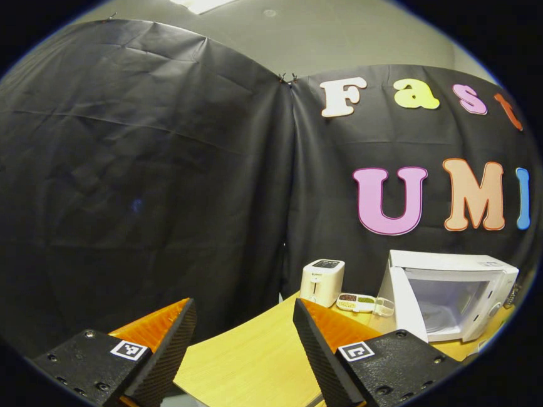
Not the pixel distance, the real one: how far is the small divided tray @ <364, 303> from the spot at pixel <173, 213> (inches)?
26
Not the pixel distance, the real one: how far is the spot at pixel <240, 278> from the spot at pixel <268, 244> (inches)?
8
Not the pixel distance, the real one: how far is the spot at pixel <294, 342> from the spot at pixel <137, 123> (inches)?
28
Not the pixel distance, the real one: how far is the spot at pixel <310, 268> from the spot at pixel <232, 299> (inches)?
11
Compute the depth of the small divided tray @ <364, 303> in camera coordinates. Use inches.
21
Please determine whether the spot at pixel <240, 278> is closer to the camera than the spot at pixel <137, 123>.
No.
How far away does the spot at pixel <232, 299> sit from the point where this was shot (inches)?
23
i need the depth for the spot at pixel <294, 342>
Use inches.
14
